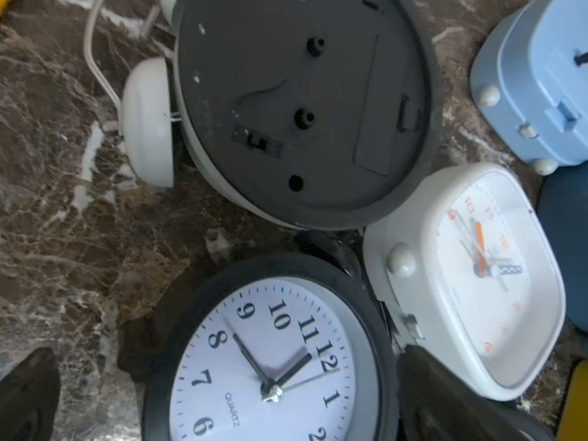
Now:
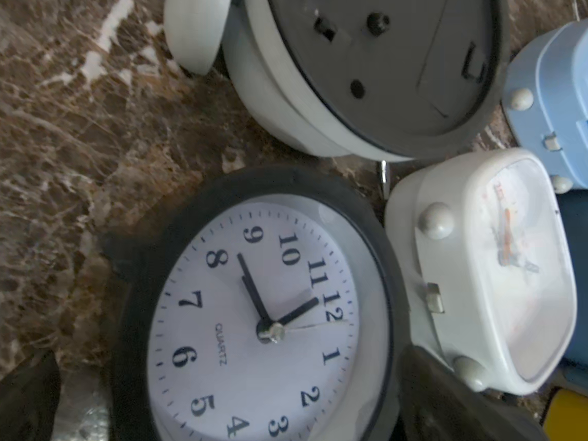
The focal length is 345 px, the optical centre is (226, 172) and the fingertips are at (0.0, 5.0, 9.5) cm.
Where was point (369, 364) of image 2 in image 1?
[365, 401]
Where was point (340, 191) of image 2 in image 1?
[311, 264]
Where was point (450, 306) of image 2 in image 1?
[427, 334]
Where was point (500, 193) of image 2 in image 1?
[470, 206]
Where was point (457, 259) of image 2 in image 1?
[425, 293]
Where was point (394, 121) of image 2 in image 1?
[335, 201]
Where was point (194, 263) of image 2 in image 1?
[199, 348]
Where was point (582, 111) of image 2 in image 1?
[548, 100]
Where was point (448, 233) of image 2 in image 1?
[412, 272]
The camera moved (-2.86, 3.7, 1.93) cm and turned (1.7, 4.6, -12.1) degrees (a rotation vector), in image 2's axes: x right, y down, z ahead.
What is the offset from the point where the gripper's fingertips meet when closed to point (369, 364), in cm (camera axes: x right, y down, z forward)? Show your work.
In image 1: (365, 401)
Lens distortion: small
Without the rotation = (365, 401) rotated by (-1.7, -4.6, 12.1) degrees = (285, 432)
Disparity in x = 285 - 369 = -84 px
Pixels from centre = 285 - 226 = 59 px
Depth = (focal length × move right - pixels from centre × move ahead) / disparity = (345 × (-2.86) - 59 × 1.93) / (-84) = (-986.7 - 113.87) / (-84) = -1100.57 / (-84) = 13.1 cm
Right of the camera ≈ 5.4 cm
Down from the camera ≈ 6.8 cm
From the fingertips = (right, down, depth) - fingertips = (5.4, 6.8, 13.1) - (0.0, 5.0, 9.5) = (5.4, 1.8, 3.6) cm
Between the fingers? no
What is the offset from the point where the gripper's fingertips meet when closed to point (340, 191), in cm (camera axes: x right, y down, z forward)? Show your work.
In image 1: (311, 264)
Lens distortion: small
Without the rotation = (311, 264) rotated by (-1.7, -4.6, 12.1) degrees = (261, 286)
Disparity in y = 286 - 191 = 95 px
Pixels from centre = 286 - 172 = 114 px
Depth = (focal length × move down - pixels from centre × move ahead) / disparity = (345 × 3.7 - 114 × 1.93) / 95 = (1276.5 - 220.02) / 95 = 1056.48 / 95 = 11.1 cm
Right of the camera = (x - centre x) × depth / focal length = (340 - 226) × 11.1 / 345 = 3.7 cm
Down from the camera = (y - centre y) × depth / focal length = (191 - 172) × 11.1 / 345 = 0.6 cm
From the fingertips = (right, down, depth) - fingertips = (3.7, 0.6, 11.1) - (0.0, 5.0, 9.5) = (3.7, -4.4, 1.6) cm
Between the fingers? no
